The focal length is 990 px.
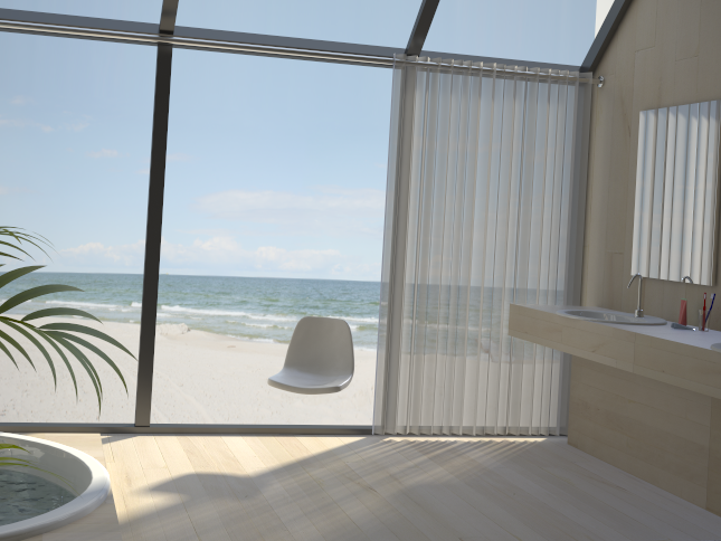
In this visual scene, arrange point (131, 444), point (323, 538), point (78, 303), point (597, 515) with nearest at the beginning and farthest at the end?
point (323, 538), point (597, 515), point (131, 444), point (78, 303)

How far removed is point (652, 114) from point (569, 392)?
1645mm

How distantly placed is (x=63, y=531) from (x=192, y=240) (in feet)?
40.5

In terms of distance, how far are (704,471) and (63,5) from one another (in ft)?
41.4

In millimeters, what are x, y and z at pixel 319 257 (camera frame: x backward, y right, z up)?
(-15704, -659, 206)

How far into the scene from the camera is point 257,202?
15.5 m

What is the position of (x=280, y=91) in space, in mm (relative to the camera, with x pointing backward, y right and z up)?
(-15472, -1270, 2838)

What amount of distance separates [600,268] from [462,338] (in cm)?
88

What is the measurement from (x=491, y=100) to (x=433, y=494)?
2232 millimetres

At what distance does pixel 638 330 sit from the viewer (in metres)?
4.53

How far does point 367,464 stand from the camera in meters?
4.93

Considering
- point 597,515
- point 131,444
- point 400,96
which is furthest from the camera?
point 400,96

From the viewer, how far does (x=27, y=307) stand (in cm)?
1469

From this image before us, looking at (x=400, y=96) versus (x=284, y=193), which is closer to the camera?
(x=400, y=96)

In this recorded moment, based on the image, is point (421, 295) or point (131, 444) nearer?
point (131, 444)

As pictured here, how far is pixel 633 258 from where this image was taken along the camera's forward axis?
5.36 meters

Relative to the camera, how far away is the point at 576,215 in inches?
227

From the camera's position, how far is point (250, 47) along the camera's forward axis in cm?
509

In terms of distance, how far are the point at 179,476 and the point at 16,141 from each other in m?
11.3

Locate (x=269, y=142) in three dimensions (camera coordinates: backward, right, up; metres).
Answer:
(-15.50, -1.43, 2.02)

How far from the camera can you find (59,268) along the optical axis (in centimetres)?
1483

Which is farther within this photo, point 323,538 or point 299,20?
point 299,20

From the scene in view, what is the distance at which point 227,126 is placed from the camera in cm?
1537
